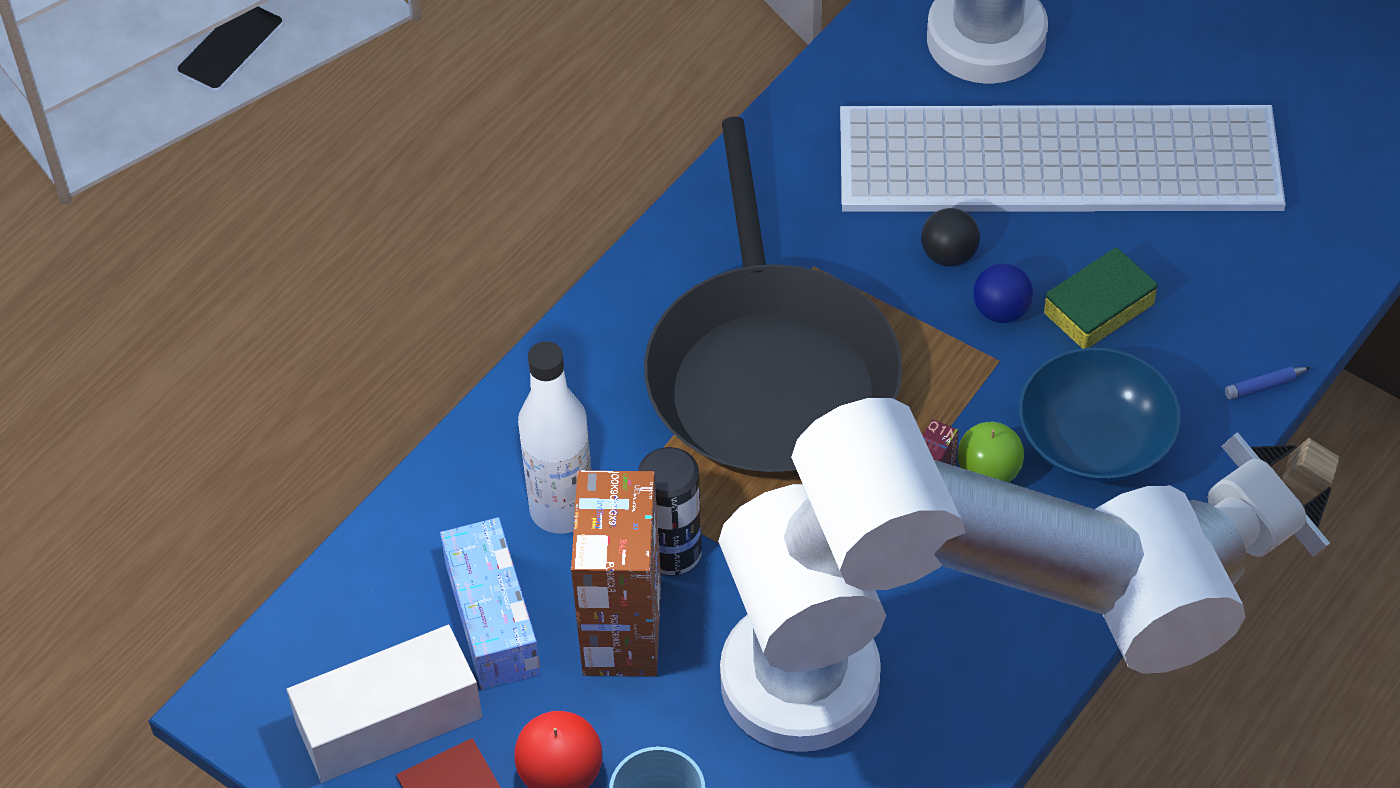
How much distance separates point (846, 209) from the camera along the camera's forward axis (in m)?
2.790

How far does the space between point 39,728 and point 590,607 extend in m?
1.068

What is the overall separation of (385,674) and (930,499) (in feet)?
1.702

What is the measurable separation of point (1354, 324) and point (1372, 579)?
2.217 feet

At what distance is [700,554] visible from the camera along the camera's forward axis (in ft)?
8.370

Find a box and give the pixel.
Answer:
[490,603]

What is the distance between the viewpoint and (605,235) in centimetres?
362.2

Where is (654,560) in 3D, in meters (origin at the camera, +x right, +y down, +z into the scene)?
(-0.039, 0.143, 2.424)

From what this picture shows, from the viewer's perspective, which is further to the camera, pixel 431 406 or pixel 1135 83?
pixel 431 406

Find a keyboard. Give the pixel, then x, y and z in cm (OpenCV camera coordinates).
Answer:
[1060, 158], at (35.8, -23.4, 281.1)

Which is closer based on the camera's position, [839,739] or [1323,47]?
[839,739]

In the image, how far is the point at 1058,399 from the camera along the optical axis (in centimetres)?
264.1

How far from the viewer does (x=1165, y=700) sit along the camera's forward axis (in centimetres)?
320.5

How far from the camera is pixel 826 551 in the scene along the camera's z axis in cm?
227.1

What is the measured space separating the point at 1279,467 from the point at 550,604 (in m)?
1.193

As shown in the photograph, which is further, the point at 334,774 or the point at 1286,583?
the point at 1286,583

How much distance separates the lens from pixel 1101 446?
2.618 metres

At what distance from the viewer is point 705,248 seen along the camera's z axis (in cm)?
277.2

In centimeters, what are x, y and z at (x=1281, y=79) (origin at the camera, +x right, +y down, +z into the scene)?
(59.3, -32.1, 288.5)
